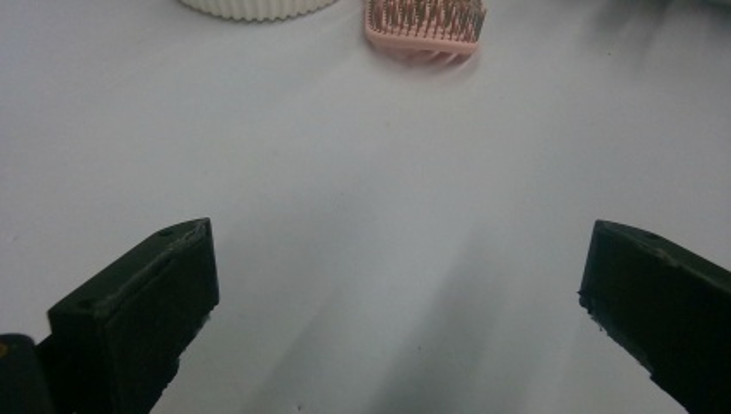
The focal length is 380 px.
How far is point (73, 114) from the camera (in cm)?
18.4
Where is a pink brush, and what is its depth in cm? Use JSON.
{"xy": [423, 25], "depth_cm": 22.9}
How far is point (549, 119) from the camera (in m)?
0.21
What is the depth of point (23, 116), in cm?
18.0
